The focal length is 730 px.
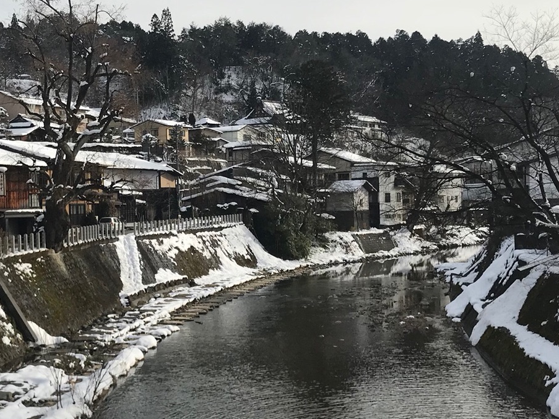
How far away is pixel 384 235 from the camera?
58.3m

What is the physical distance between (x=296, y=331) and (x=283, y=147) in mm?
28163

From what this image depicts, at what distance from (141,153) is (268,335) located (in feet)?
97.9

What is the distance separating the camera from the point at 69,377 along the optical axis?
56.4ft

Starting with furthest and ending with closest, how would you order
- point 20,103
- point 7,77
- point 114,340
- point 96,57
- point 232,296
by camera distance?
point 7,77 → point 20,103 → point 232,296 → point 96,57 → point 114,340

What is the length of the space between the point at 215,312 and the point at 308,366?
9.96m

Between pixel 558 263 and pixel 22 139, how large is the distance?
33382 millimetres

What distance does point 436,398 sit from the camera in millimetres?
17239

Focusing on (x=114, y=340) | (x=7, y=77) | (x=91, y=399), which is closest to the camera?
(x=91, y=399)

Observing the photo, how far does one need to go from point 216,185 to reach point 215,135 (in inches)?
820

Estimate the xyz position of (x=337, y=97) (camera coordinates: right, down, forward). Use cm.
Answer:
(393, -781, 5184)

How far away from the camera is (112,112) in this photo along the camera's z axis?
26.6m

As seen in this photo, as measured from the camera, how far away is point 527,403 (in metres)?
17.0

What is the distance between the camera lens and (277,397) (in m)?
17.2

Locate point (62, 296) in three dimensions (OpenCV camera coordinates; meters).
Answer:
(-7.50, 3.02, 24.53)

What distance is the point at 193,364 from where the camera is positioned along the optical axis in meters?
20.2

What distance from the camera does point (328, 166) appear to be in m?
59.8

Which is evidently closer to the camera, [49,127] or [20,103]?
[49,127]

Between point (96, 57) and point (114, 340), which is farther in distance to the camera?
point (96, 57)

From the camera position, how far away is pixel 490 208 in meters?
25.9

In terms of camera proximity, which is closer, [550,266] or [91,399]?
[91,399]

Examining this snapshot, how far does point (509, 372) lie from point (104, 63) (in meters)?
17.6

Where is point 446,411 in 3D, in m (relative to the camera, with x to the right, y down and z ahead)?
(3.54, 4.36, 16.26)
